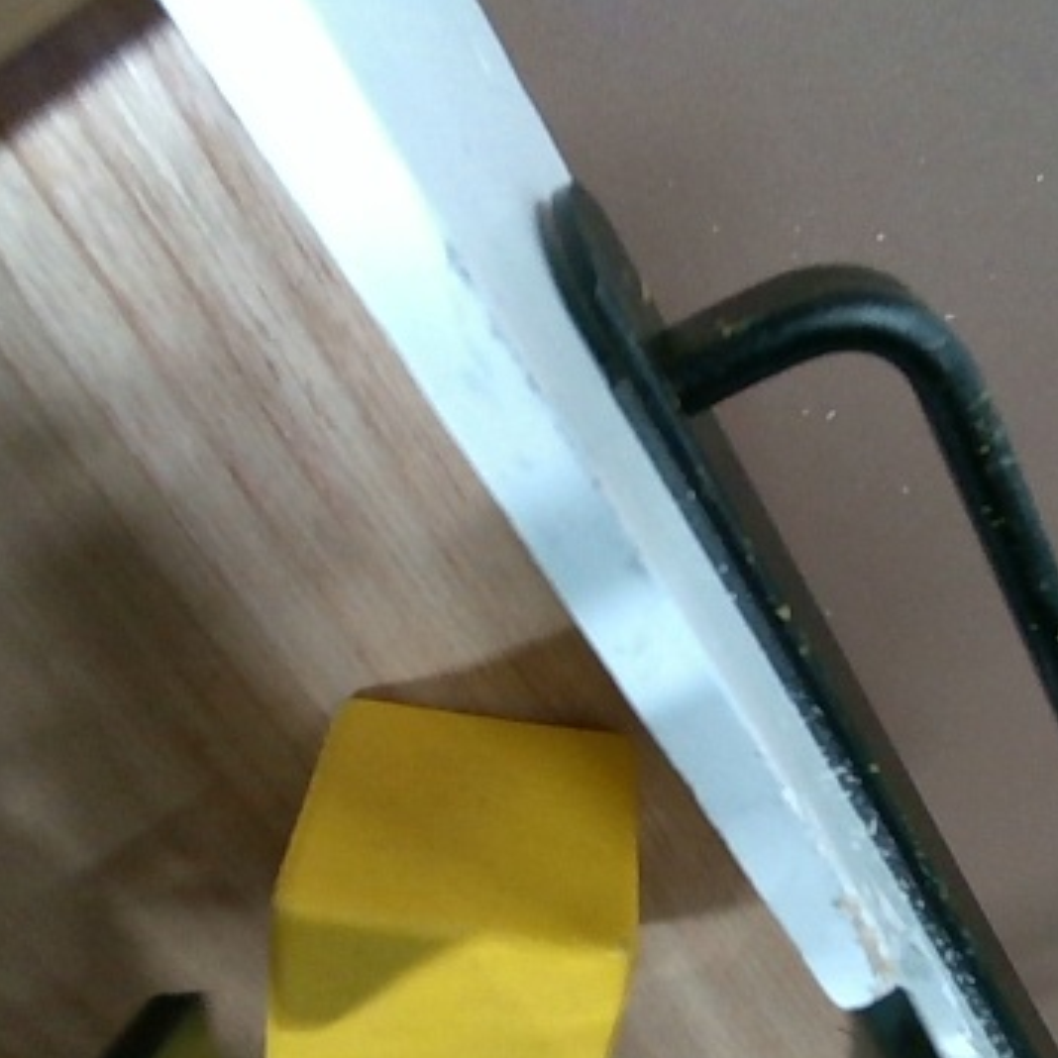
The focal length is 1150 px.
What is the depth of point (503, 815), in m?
0.169
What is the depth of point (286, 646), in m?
0.182
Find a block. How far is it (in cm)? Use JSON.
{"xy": [459, 887], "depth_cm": 15.7}
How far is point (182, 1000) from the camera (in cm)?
14.5
